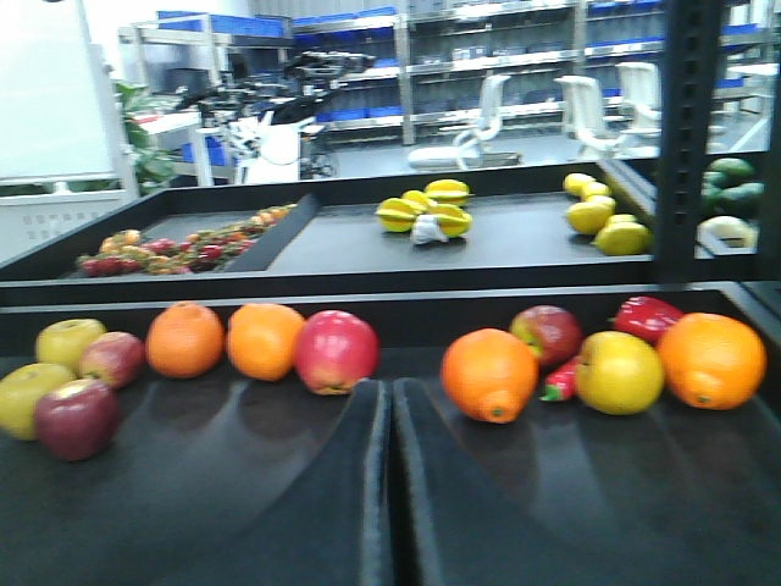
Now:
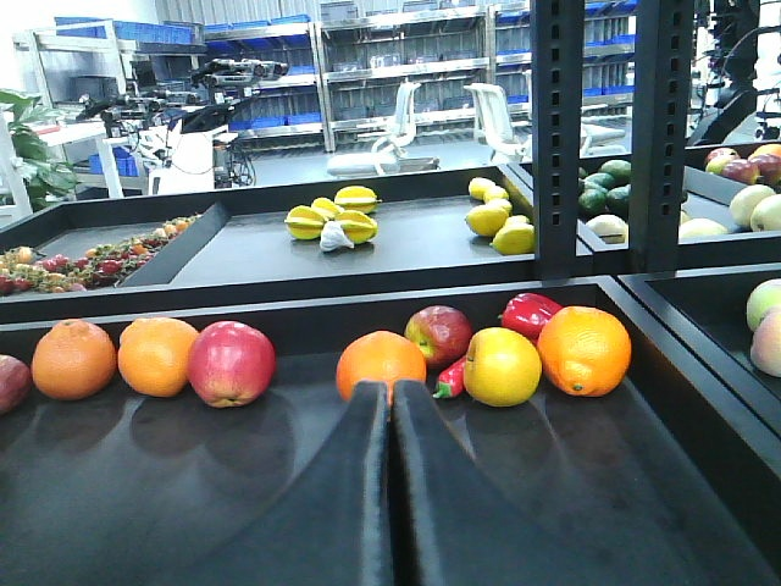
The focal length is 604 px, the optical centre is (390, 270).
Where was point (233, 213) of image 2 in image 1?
[325, 203]
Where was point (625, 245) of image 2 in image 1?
[751, 250]
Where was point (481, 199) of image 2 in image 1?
[577, 196]
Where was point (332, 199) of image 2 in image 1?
[423, 192]
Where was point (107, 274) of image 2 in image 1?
[209, 258]
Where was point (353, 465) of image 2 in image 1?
on the gripper
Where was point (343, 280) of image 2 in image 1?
[442, 274]
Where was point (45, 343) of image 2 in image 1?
[160, 323]
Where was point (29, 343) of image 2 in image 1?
[144, 322]
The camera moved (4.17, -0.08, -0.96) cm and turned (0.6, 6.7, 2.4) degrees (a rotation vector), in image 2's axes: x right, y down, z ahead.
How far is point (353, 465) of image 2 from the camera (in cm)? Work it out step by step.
In image 1: it moves with the camera, so can't triangulate
Estimated depth ≈ 8.4 cm
